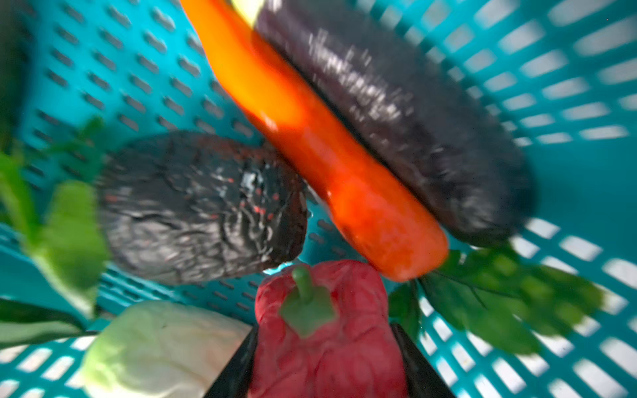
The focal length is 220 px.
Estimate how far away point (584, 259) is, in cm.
8.6
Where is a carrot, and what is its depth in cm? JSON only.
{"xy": [310, 138], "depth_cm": 8.1}
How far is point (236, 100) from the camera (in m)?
0.08
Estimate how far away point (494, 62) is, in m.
0.07
